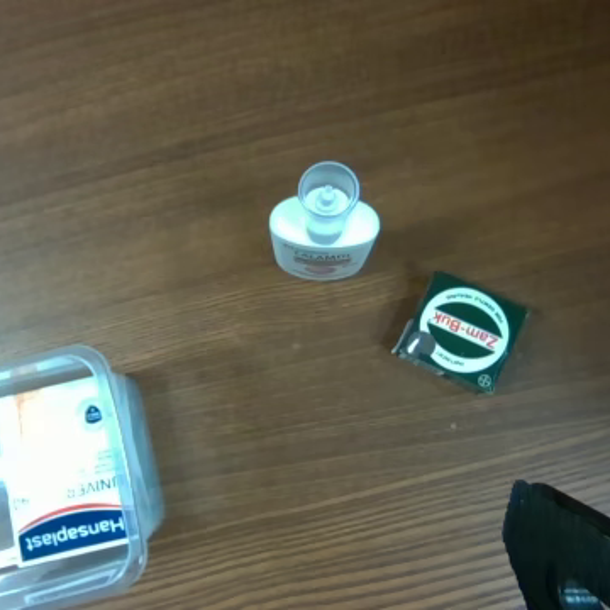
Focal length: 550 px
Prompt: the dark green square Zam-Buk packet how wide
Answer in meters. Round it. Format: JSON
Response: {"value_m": 0.06}

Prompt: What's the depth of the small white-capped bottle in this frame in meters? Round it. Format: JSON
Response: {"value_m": 0.29}

